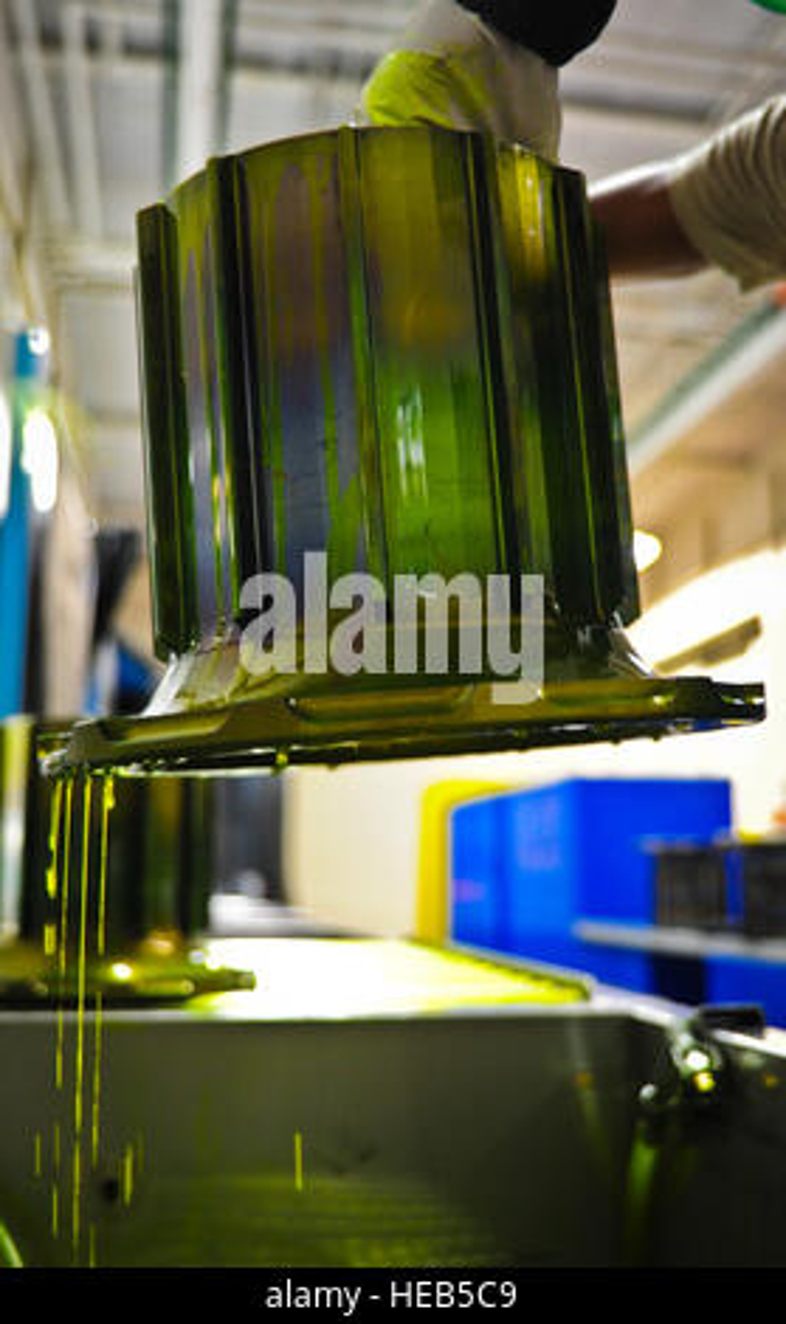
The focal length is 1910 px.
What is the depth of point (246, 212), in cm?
104.7
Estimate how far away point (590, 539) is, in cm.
105.0
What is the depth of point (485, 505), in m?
1.017
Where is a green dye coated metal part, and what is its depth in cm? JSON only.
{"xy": [384, 449], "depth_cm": 101.3}
